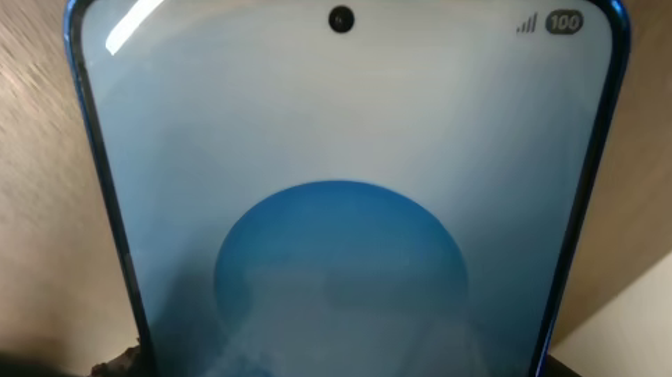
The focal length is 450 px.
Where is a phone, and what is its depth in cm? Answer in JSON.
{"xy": [348, 123], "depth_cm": 6.9}
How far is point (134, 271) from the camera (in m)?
0.081
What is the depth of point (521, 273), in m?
0.078
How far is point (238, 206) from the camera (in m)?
0.075
